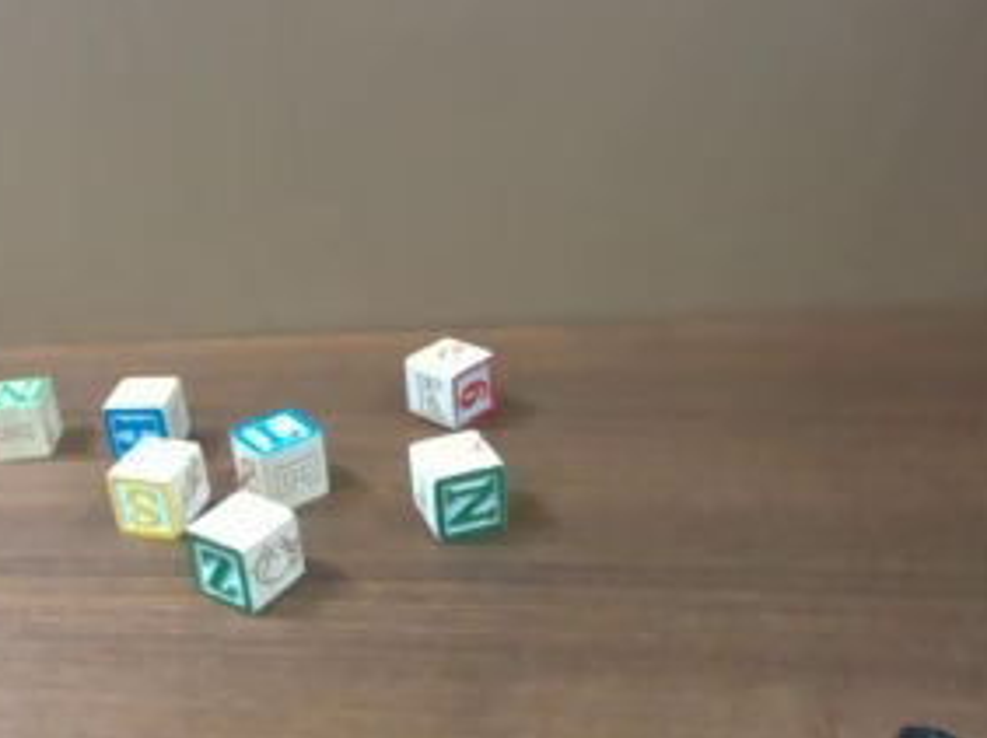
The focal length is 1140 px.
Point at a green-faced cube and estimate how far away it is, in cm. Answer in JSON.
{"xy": [460, 487], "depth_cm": 44.4}
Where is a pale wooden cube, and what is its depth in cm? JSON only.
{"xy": [155, 484], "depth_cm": 46.4}
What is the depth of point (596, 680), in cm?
36.8
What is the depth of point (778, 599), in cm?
39.3
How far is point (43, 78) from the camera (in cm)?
61.7
